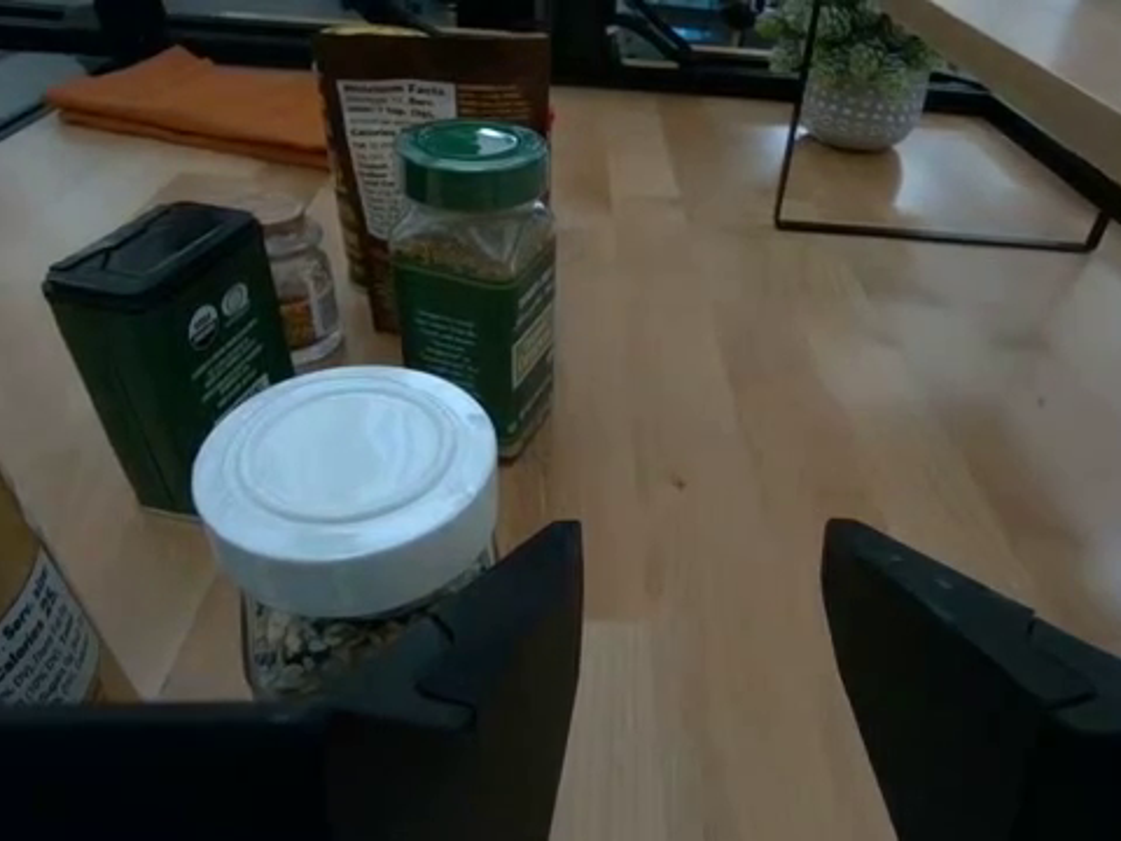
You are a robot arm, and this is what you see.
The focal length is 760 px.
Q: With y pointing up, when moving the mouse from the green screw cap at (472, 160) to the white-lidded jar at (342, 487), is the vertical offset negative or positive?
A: negative
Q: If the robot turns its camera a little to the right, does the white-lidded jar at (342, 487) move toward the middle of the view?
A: no
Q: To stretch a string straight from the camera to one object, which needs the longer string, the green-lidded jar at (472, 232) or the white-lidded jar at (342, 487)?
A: the green-lidded jar
